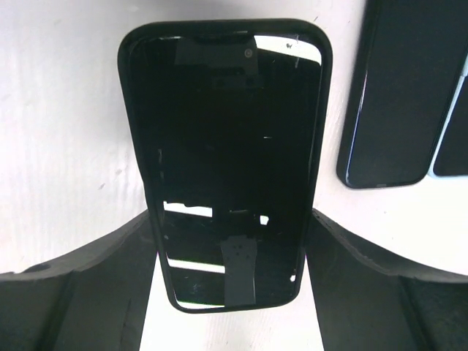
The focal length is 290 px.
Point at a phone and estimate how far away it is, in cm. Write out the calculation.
Position in the image: (227, 161)
Edges: (139, 168), (319, 164)
Size in pixels = √((319 - 139)² + (168 - 164)²) = 180 px
Actual size ≈ 7.5 cm
Distance from the camera = focal length · actual size / size in pixels = 290 · 7.5 / 180 = 12.1 cm
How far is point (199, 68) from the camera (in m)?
0.098
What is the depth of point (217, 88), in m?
0.101
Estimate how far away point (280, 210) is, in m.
0.128
